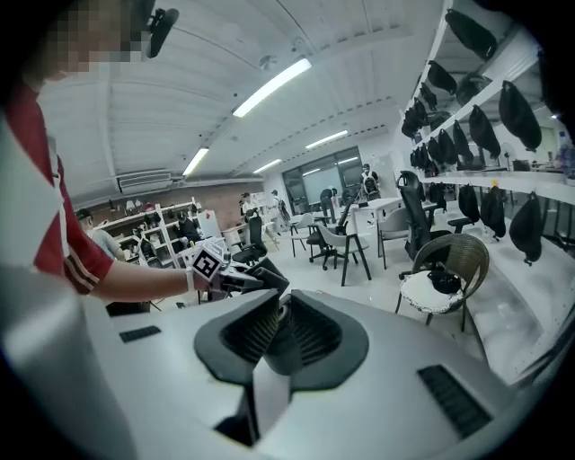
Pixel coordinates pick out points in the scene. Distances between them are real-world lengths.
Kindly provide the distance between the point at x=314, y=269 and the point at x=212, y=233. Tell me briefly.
approx 3.28 metres
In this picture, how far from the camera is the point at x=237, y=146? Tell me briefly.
Somewhere near 3.19 metres.
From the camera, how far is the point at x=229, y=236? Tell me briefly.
Roughly 4.34 metres.
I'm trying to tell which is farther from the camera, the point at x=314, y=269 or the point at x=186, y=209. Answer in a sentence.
The point at x=186, y=209 is the more distant one.
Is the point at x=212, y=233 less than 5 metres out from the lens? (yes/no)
yes
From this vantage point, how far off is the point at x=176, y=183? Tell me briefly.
Approximately 3.21 metres.
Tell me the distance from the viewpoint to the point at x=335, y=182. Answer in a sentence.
That's 4.42 metres.
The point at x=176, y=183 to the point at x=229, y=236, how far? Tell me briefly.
approx 2.34 metres
